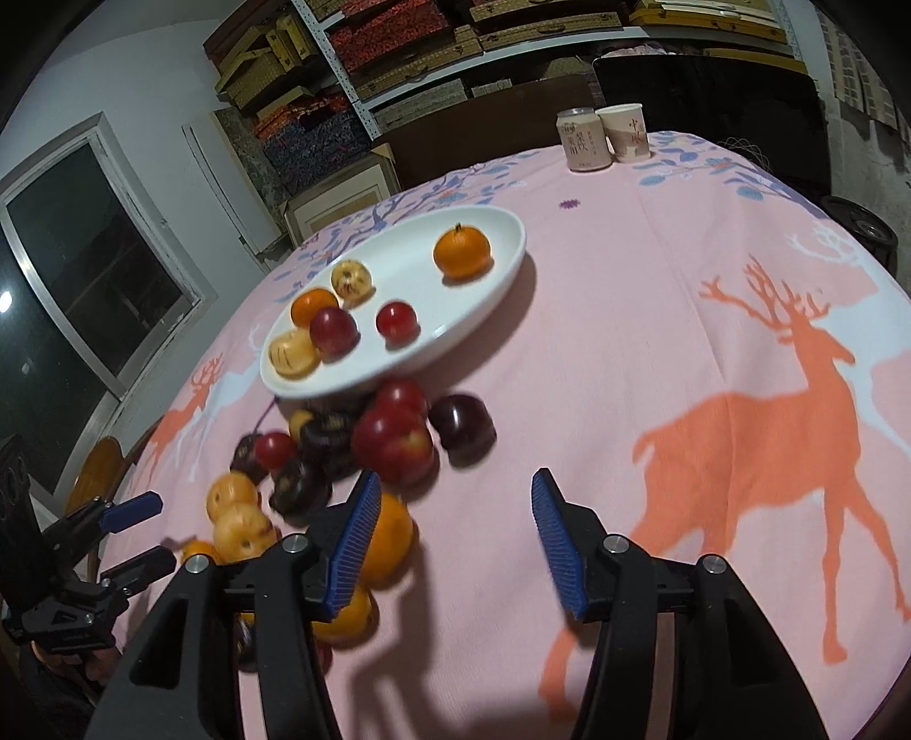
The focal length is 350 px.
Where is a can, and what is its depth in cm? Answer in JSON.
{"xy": [584, 140], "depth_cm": 35.9}
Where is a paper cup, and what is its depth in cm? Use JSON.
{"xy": [627, 131], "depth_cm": 33.9}
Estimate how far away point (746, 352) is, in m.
0.134
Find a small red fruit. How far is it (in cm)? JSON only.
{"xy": [396, 322], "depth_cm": 23.4}
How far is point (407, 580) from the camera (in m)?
0.139
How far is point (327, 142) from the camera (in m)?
1.249
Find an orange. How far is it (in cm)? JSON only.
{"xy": [393, 538], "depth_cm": 13.7}
